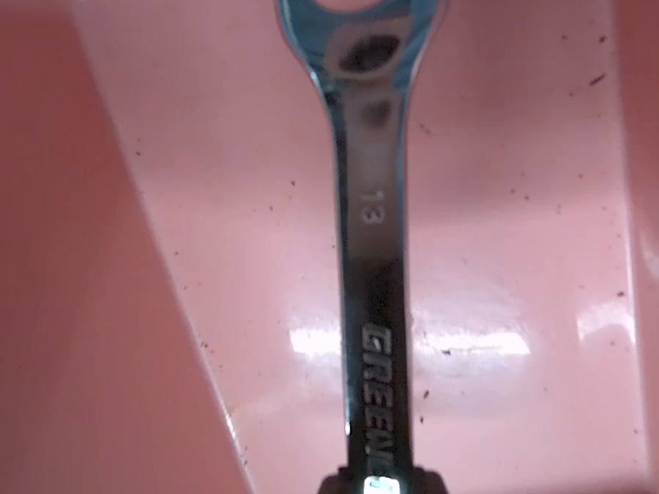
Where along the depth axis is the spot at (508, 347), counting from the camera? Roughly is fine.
152mm
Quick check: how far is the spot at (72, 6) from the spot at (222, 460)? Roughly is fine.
138mm
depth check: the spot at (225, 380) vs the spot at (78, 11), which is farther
the spot at (225, 380)
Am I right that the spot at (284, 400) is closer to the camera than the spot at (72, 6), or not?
nope
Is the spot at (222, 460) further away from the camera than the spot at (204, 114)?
yep
